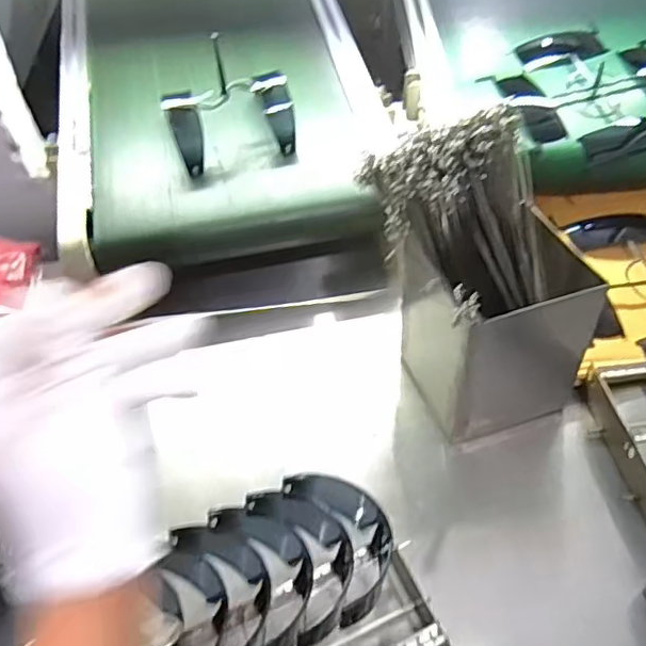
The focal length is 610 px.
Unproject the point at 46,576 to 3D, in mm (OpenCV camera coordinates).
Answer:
(-114, 105, 258)

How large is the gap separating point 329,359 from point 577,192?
482 millimetres

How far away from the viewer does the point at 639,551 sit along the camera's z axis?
655 millimetres

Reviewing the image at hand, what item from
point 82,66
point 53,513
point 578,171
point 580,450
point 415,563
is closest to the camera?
point 53,513

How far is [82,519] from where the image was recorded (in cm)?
27.2

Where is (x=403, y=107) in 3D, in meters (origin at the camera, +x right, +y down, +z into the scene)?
(0.141, -0.379, 1.070)

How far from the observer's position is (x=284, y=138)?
2.945 ft

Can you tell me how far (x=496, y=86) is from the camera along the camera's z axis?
990 millimetres

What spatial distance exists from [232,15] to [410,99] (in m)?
0.354

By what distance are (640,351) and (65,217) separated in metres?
0.771

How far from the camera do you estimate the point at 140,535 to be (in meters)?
0.286

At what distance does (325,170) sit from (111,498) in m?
0.697

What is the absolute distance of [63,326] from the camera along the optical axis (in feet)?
0.842

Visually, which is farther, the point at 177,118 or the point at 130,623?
the point at 177,118

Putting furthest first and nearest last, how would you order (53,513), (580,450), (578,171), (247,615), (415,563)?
(578,171) > (415,563) > (580,450) > (247,615) > (53,513)

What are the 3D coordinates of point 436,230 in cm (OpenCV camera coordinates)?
(10.7, -8.7, 57.5)

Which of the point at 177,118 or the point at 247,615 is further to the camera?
the point at 177,118

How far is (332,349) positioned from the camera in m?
0.824

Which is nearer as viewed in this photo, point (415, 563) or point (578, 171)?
point (415, 563)

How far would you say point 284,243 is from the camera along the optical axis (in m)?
0.856

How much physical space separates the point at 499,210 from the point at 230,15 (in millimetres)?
710

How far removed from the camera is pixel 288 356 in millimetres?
810

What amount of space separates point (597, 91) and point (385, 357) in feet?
1.862
